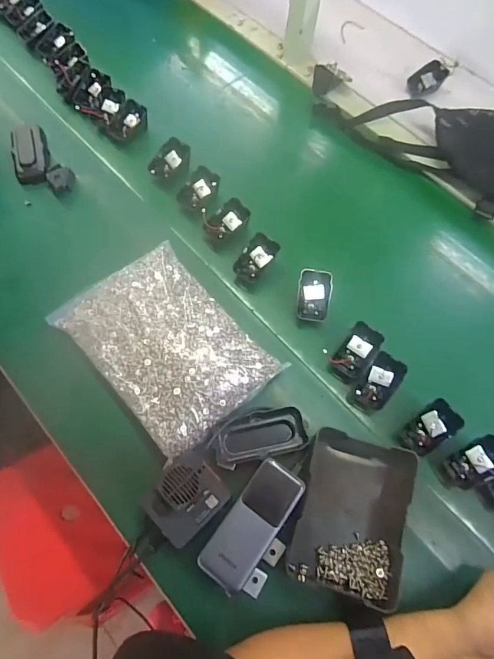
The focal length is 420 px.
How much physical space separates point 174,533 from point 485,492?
0.360 m

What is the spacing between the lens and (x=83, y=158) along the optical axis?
2.218 ft

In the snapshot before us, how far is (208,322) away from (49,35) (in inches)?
26.03

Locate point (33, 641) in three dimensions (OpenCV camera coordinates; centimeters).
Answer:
(-53.3, 77.9, 105.1)

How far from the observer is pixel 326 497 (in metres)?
0.492

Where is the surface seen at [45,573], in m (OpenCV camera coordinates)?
(-0.335, 0.405, 0.699)

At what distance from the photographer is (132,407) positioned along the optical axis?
49.7cm

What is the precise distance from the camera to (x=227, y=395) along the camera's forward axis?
499 mm

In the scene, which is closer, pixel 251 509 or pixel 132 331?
pixel 251 509

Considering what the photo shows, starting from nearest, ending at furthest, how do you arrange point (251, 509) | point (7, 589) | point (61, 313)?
point (251, 509), point (61, 313), point (7, 589)

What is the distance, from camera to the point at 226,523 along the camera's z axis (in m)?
0.441

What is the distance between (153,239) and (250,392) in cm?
29.7

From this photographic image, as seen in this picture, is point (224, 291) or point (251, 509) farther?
point (224, 291)

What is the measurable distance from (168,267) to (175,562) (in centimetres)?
36.1

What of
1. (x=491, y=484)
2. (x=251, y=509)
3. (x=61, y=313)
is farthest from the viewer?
(x=61, y=313)

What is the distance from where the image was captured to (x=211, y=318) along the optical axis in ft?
1.741

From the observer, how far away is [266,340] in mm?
572

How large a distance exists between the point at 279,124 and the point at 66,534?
0.822m

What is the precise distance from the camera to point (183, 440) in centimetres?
47.9

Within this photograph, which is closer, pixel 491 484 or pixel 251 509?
pixel 251 509

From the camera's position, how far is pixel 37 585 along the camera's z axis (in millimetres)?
689

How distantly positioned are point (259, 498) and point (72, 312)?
0.334m

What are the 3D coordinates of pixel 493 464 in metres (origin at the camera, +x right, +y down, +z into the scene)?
(0.290, 0.158, 0.496)
